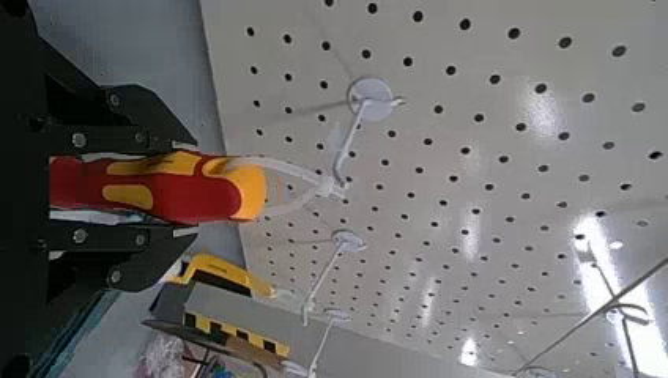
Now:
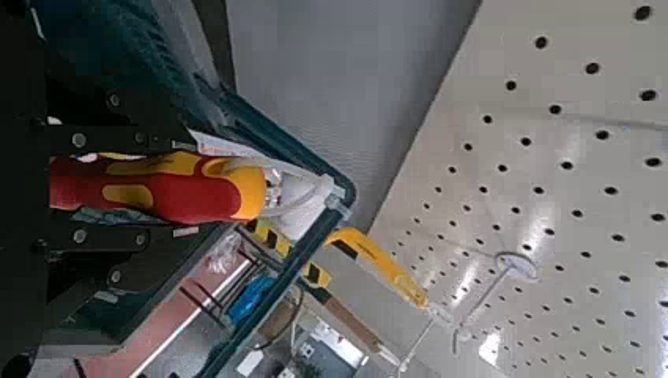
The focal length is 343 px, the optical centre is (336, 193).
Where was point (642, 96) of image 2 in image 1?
[323, 87]
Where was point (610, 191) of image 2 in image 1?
[353, 155]
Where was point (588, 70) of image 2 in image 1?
[288, 79]
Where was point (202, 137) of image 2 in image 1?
hidden
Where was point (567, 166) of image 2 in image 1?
[322, 147]
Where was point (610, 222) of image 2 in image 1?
[368, 178]
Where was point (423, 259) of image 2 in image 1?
[292, 267]
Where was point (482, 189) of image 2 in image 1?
[291, 187]
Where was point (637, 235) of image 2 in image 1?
[386, 180]
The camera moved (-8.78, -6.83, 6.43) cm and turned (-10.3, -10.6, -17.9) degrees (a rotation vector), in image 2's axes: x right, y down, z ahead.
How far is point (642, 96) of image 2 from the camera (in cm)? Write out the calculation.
In image 1: (323, 87)
Lens distortion: small
Without the rotation = (323, 87) rotated by (10.3, 10.6, 17.9) degrees = (434, 24)
Parallax in x = 434 - 642 = -208 px
Pixels from centre = 434 - 336 = 98 px
Depth = (focal length * move right - pixels from centre * move ahead) / parallax = (343 * (-8.78) - 98 * 6.43) / (-208) = (-3011.54 - 630.14) / (-208) = -3641.68 / (-208) = 17.5 cm
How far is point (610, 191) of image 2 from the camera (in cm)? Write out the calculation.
In image 1: (353, 155)
Lens distortion: small
Without the rotation = (353, 155) rotated by (10.3, 10.6, 17.9) degrees = (441, 107)
Parallax in x = 441 - 610 = -169 px
Pixels from centre = 441 - 336 = 105 px
Depth = (focal length * move right - pixels from centre * move ahead) / parallax = (343 * (-8.78) - 105 * 6.43) / (-169) = (-3011.54 - 675.15) / (-169) = -3686.69 / (-169) = 21.8 cm
